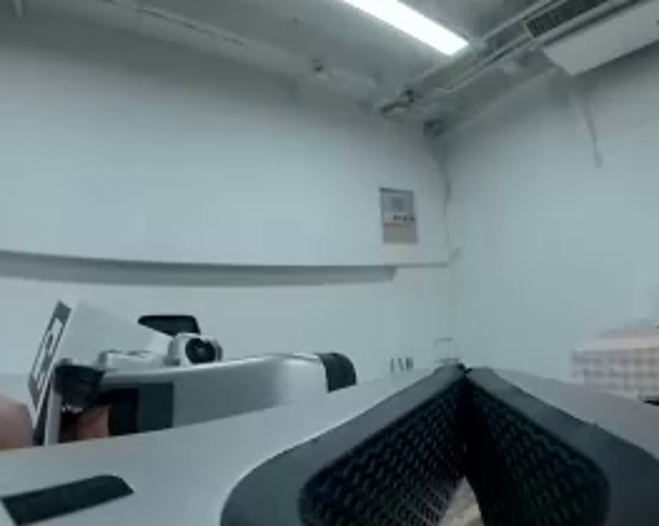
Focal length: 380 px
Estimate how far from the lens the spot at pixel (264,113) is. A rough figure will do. Somewhere near 3.0 m.
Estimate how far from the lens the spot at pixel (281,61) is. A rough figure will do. That's 2.9 m.
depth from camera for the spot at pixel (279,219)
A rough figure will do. Estimated at 3.0 m.
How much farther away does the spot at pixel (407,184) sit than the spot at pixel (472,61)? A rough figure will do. 0.8 m.
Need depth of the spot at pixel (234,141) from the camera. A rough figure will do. Roughly 2.9 m from the viewpoint.
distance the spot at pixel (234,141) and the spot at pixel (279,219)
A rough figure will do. Approximately 0.7 m.
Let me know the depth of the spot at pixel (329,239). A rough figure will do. 3.2 m.
